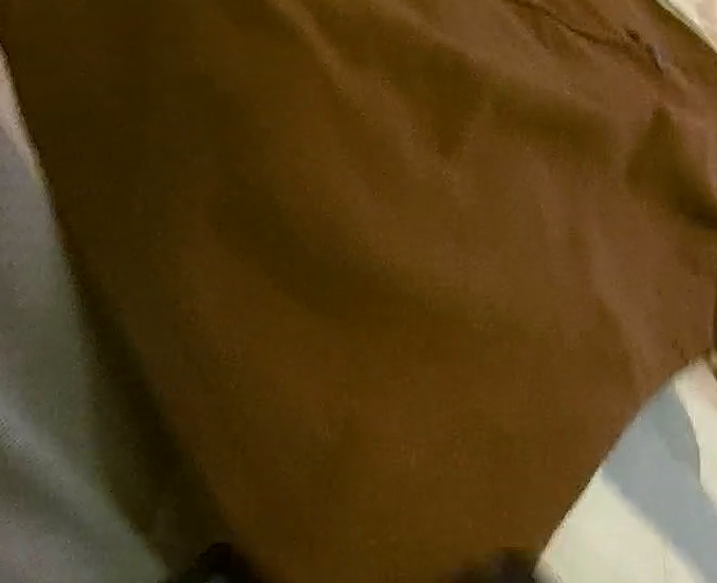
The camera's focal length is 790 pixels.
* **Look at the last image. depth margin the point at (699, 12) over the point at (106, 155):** 42.8 cm
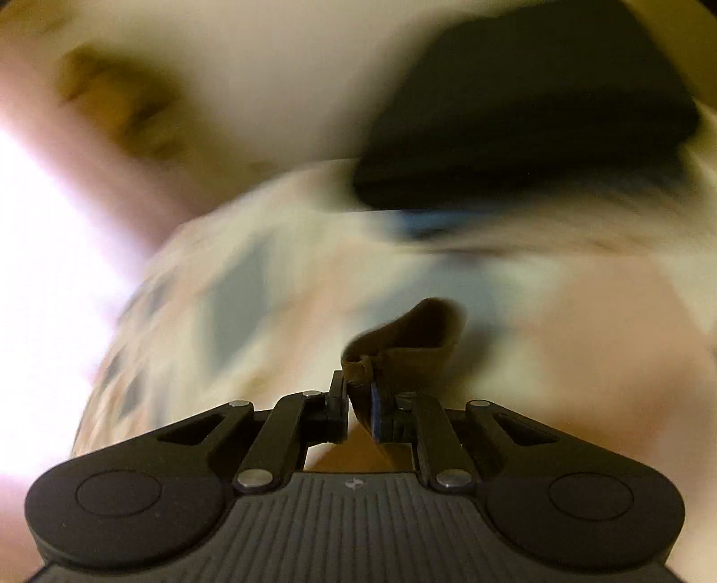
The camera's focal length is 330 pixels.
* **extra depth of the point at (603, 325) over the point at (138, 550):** 10.6 cm
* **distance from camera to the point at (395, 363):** 14.6 cm
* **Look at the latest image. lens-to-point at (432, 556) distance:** 3.9 cm
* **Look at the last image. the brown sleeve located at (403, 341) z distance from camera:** 15.7 cm
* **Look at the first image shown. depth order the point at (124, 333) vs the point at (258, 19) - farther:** the point at (258, 19)
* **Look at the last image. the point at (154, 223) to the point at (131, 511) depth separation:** 115.8 cm
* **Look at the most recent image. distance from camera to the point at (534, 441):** 7.4 cm
